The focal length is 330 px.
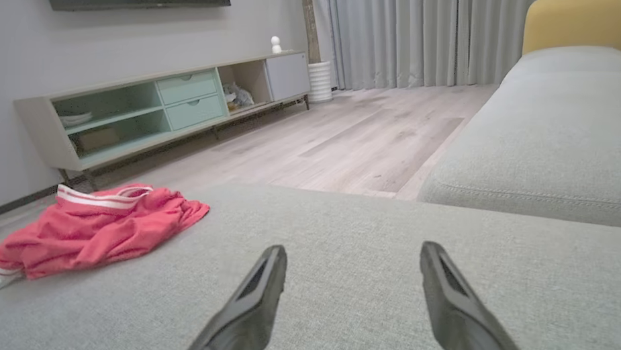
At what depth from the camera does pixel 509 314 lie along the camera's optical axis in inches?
7.50

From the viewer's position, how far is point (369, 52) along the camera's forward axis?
3866 millimetres

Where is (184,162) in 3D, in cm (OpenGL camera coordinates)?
(-78.0, 7.0, -220.1)

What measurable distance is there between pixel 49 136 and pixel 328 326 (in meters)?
2.04

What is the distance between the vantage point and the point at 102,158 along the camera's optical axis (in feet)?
5.97

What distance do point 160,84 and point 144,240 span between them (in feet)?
6.41

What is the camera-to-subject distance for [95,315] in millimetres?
286

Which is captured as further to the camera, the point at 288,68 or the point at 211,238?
the point at 288,68

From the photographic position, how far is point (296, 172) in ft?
5.56

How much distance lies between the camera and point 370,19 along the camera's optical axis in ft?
12.31

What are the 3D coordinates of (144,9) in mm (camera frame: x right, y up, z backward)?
(-1008, 1005, -2305)

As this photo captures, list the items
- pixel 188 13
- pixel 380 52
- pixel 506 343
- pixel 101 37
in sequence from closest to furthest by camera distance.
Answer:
pixel 506 343 → pixel 101 37 → pixel 188 13 → pixel 380 52

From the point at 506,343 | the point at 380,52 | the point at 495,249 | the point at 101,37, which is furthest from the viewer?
the point at 380,52

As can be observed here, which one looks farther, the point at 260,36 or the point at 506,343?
the point at 260,36

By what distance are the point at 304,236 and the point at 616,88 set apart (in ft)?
3.25

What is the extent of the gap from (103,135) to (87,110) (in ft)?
0.49

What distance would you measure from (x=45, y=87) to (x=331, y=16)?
9.529 feet

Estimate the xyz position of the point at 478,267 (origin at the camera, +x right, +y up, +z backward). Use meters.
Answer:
(0.132, -0.072, -0.242)

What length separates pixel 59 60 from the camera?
2002mm

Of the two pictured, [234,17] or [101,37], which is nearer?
[101,37]

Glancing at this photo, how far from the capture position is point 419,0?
3.41 meters

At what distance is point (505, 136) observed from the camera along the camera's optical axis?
1.972 feet

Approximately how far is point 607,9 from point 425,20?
5.578 feet
